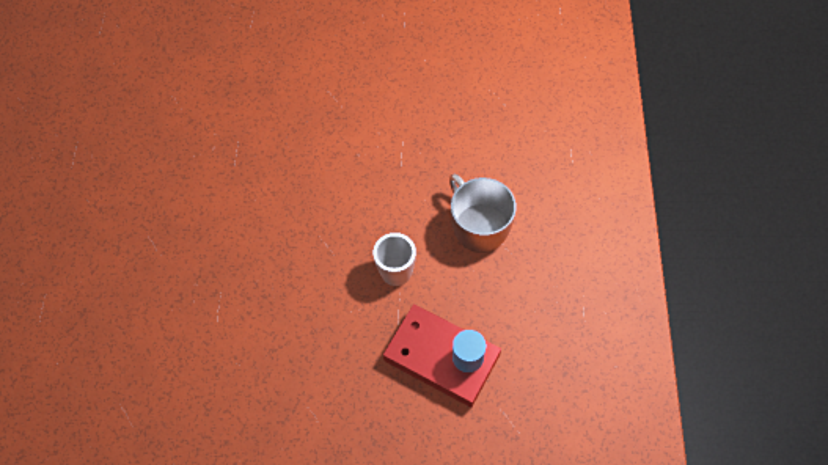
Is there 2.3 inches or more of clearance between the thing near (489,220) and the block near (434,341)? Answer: yes
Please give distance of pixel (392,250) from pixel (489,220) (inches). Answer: 5.9
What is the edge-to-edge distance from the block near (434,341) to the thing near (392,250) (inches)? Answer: 1.5
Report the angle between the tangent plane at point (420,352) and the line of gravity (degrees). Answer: 90
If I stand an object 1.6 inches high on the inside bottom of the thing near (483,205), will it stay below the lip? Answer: yes
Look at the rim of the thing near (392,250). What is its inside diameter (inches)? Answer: 1.9
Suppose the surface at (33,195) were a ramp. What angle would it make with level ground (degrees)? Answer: 0
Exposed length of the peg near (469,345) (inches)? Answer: 1.9
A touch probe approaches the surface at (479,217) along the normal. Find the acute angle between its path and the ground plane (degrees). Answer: 90
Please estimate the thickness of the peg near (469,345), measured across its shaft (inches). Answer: 1.6
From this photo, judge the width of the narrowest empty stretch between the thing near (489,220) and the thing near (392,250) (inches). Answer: 2.6
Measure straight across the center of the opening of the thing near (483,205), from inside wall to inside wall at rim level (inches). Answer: 3.3
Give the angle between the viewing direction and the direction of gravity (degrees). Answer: 26
